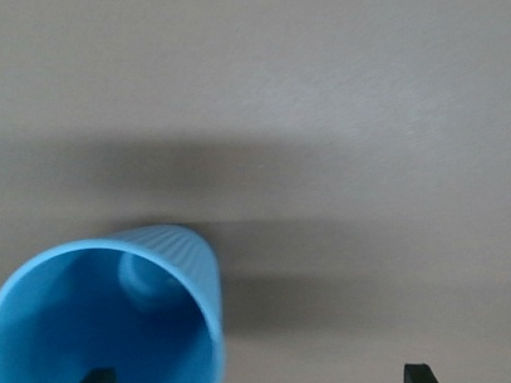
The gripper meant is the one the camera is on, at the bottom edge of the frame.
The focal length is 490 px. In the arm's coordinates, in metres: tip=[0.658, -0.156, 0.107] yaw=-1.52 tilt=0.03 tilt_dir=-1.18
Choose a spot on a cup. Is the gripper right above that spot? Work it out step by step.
Cup: pixel (127, 302)
Where the gripper would land: (267, 283)
Offset right in the image: about -0.076 m
Offset up in the image: about -0.007 m
Image right, in the arm's axes = (cos(yaw), sin(yaw)) = (cos(-1.52), sin(-1.52)) = (0.051, -0.999)
Image up, in the arm's axes = (-sin(yaw), cos(yaw)) = (0.999, 0.051)
Move = offset right * image right + offset up * image up = -0.076 * (0.051, -0.999) + (-0.007) * (0.999, 0.051) = (-0.011, 0.076) m
New position = tip + move = (0.658, -0.156) + (-0.011, 0.076) = (0.647, -0.080) m
Length of the move = sqrt((-0.011)^2 + 0.076^2) = 0.077 m
Lined up (within 0.02 m)? 0.077 >= 0.02, so no
